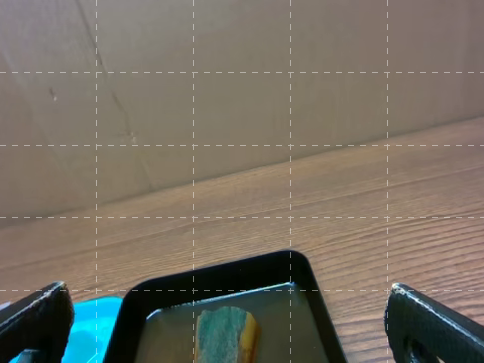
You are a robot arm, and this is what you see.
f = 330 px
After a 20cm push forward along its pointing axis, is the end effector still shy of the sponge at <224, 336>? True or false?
false
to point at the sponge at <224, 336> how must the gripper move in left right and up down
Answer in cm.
0.3 left and 15.9 down
